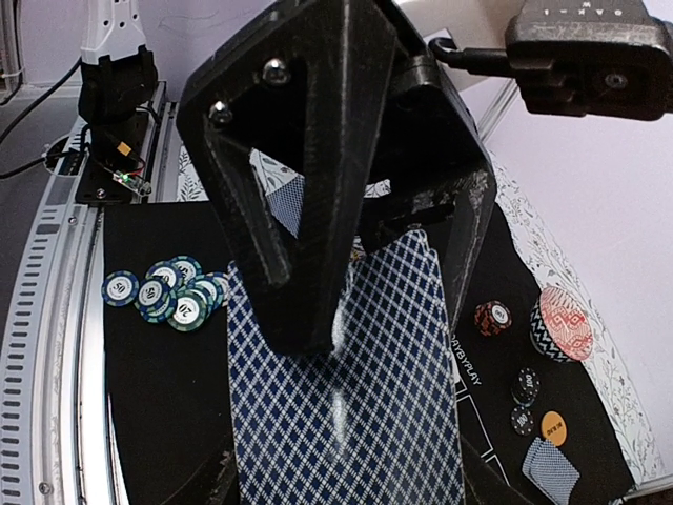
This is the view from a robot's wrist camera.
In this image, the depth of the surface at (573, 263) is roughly 62 centimetres.
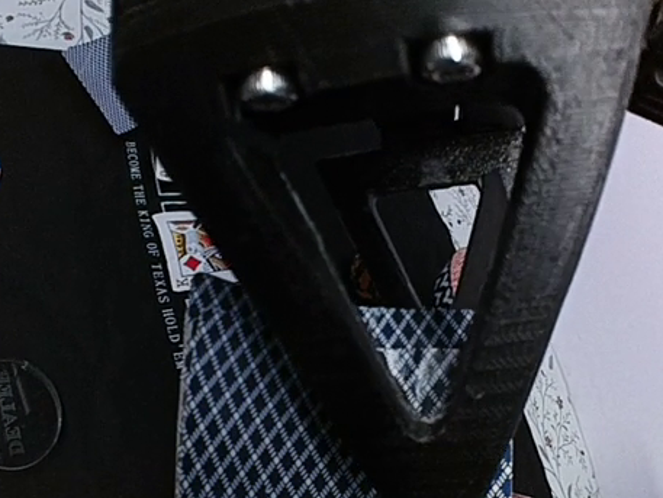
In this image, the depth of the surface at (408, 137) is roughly 14 centimetres.
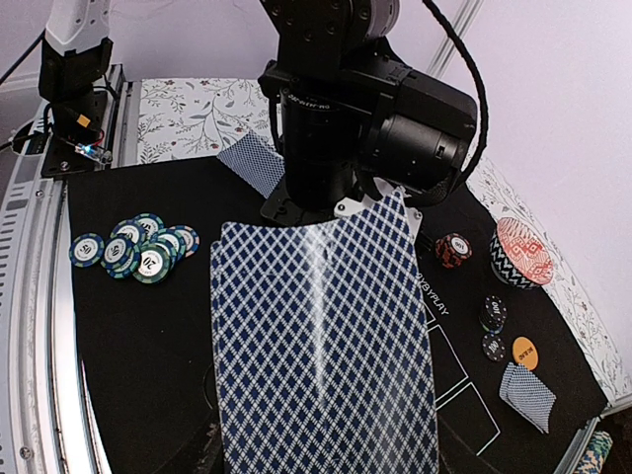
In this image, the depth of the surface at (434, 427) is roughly 7 centimetres.
